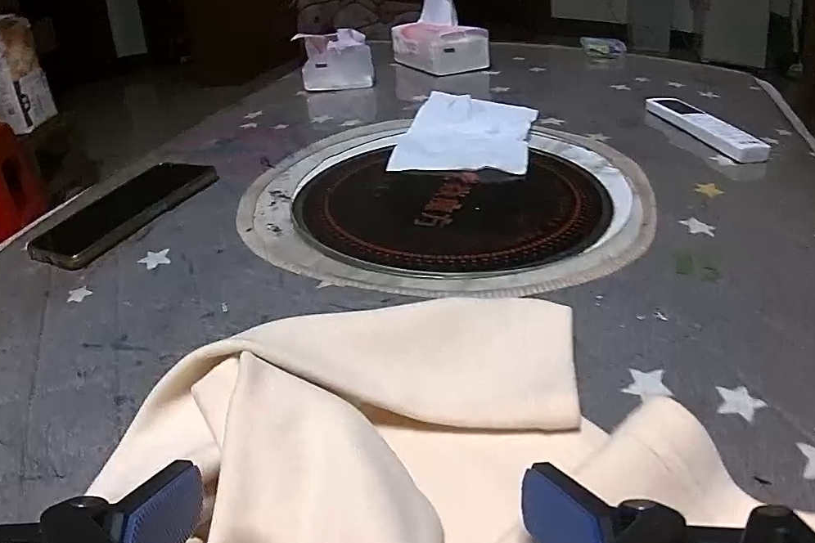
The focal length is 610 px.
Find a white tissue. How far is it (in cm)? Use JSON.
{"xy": [453, 132], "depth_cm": 52.8}
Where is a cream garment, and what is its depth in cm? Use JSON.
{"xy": [362, 449], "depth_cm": 20.1}
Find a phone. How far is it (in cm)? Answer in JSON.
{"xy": [163, 186], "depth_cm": 48.3}
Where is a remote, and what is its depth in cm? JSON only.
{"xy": [713, 132], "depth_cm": 48.2}
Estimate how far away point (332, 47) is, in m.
0.68
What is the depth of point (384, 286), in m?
0.34
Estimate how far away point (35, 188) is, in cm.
187.4
